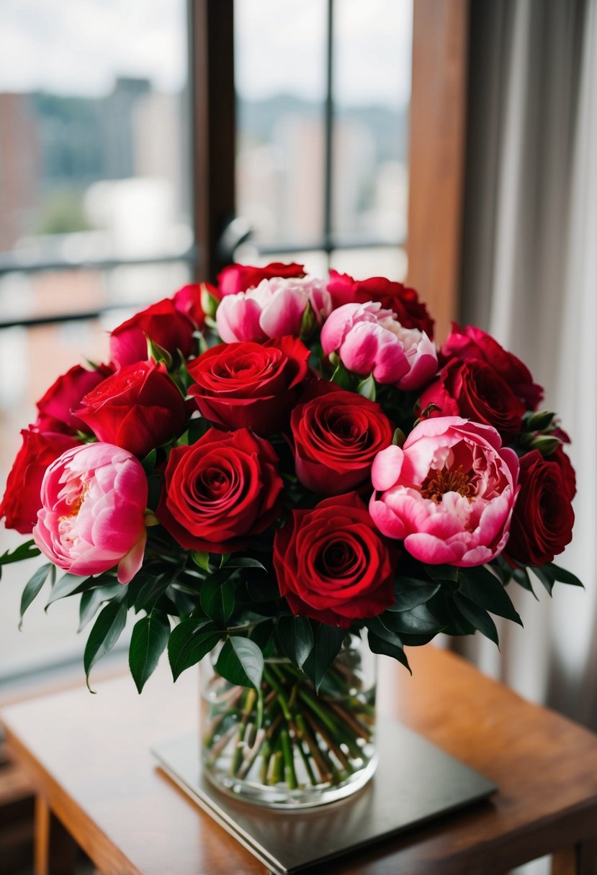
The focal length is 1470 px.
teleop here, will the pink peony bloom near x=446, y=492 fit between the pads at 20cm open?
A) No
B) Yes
B
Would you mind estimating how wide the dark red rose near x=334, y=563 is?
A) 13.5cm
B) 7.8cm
B
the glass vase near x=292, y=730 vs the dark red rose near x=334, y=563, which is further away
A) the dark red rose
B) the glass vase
B
